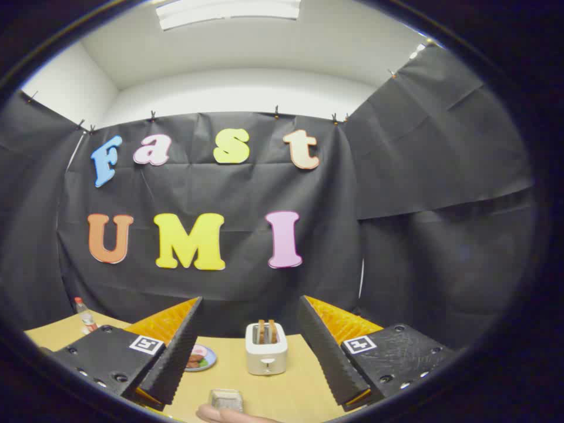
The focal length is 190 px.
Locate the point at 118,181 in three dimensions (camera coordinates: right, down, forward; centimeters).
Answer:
(-89.4, -20.4, 75.0)

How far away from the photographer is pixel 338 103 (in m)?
1.18

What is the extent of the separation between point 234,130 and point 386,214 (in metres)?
0.94

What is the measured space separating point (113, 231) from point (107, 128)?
86.4cm

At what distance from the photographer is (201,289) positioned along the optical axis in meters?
0.76

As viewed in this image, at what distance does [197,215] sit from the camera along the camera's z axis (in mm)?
834

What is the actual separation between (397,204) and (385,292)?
45.0cm

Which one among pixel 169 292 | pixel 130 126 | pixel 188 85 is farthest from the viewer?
pixel 188 85

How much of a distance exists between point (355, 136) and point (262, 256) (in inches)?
36.61

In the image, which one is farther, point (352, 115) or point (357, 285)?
point (352, 115)

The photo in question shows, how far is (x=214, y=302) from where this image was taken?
2.484 feet

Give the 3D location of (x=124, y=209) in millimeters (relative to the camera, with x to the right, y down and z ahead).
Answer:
(-812, -19, 738)

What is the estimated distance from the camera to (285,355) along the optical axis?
37.2 centimetres

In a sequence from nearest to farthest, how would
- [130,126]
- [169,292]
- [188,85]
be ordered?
[169,292]
[130,126]
[188,85]

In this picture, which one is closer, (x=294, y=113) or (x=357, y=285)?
(x=357, y=285)

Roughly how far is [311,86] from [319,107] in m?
0.30

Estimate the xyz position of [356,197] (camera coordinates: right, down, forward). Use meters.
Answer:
(0.414, -0.091, 0.982)

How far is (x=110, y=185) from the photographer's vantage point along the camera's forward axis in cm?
72.8

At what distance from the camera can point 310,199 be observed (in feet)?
3.08

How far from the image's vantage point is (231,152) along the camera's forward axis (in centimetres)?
93.7

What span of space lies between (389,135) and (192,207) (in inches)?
40.95

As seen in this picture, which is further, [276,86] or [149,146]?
[276,86]

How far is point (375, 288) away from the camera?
770 mm
